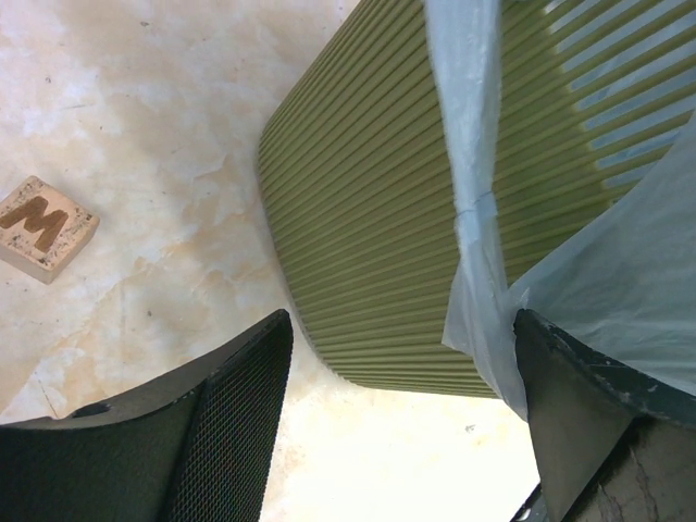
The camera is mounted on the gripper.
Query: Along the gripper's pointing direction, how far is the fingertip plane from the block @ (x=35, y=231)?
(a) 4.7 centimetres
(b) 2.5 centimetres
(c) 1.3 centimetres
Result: a
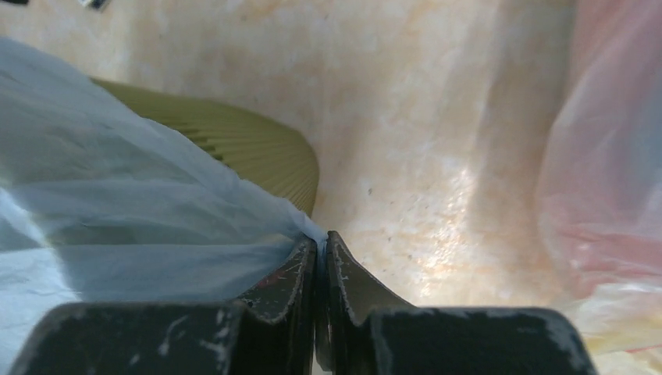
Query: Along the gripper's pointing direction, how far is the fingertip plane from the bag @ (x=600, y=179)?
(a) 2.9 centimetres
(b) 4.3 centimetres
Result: b
